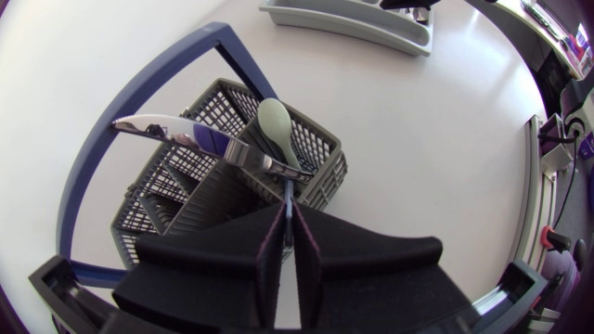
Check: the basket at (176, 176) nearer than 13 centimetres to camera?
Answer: no
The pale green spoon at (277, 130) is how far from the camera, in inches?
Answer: roughly 6.4 inches
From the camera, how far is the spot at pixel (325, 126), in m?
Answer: roughly 0.290 metres
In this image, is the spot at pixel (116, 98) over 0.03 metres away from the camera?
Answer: yes
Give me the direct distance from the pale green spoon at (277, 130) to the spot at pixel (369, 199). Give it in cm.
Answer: roughly 15.0 centimetres
